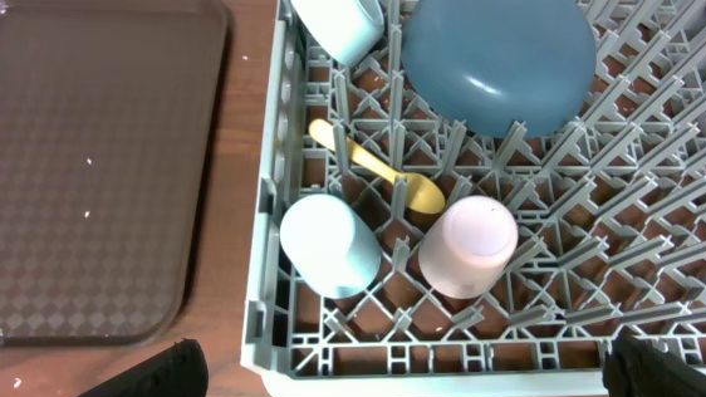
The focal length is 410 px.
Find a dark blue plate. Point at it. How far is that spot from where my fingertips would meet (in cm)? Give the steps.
Where the fingertips would meet: at (397, 374), depth ~ 9.5 cm
Dark blue plate: at (496, 58), depth ~ 36.3 cm
Ahead = object depth - fingertip depth = 36.3 - 9.5 = 26.8 cm
Right of the fingertips ~ 8.8 cm
Down from the fingertips ~ -18.3 cm
Distance = sqrt(ahead**2 + right**2 + down**2) = sqrt(26.8**2 + 8.8**2 + (-18.3)**2) = 33.6 cm
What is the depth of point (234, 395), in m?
0.353
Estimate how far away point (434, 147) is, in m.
0.434
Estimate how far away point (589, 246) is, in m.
0.380
